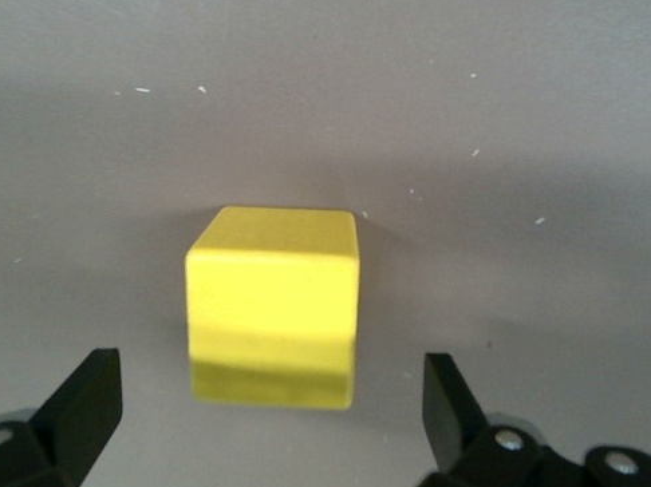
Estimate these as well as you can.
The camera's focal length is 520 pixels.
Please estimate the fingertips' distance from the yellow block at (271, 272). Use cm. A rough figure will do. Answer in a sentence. Measured at the fingertips, my distance to the yellow block at (271, 272) is 4 centimeters.
